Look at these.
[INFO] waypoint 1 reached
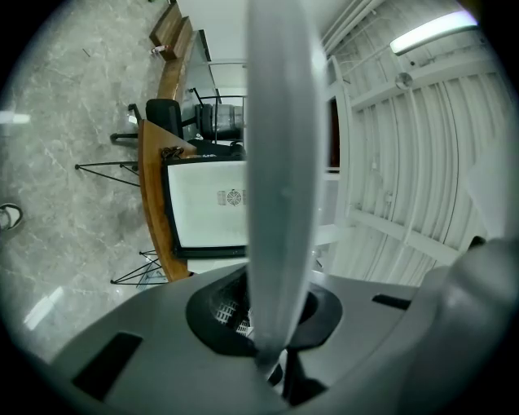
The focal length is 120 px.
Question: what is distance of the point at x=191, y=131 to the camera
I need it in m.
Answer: 1.49

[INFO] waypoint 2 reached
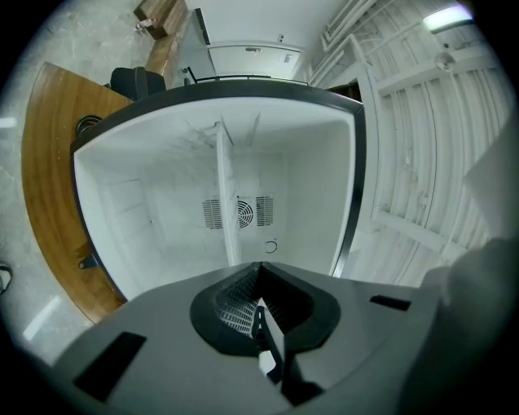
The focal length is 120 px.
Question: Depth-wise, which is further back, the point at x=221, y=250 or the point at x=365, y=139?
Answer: point at x=221, y=250

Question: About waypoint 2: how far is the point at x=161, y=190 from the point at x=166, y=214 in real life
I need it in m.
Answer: 0.07

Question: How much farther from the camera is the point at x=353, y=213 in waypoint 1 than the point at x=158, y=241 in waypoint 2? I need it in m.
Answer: 1.35

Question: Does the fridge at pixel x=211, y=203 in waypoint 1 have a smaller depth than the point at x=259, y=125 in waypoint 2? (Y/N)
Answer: N

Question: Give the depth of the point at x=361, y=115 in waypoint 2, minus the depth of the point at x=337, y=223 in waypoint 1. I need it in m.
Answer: -1.79

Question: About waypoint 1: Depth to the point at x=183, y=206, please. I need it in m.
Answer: 0.58

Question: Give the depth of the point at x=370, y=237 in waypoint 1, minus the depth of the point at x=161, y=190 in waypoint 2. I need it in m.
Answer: 1.16

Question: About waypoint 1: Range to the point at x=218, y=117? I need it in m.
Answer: 1.99

